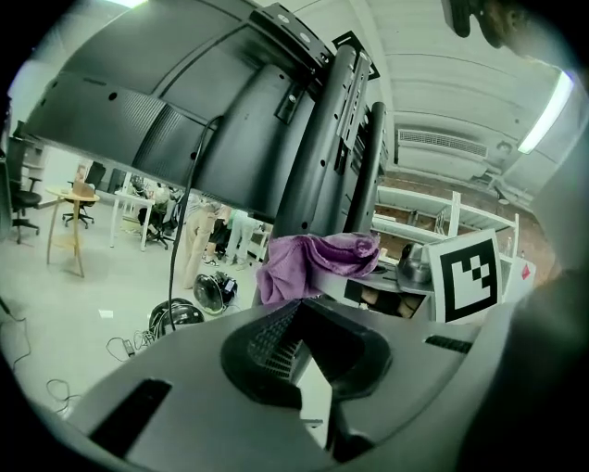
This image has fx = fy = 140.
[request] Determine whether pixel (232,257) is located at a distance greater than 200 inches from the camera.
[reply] Nope
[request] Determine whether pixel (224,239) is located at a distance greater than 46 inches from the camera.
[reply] Yep
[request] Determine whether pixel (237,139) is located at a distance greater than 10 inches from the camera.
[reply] Nope
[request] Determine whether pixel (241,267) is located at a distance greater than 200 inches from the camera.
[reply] Nope
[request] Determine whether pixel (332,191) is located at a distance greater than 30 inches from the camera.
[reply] Nope
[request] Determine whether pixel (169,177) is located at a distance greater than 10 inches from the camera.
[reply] Nope
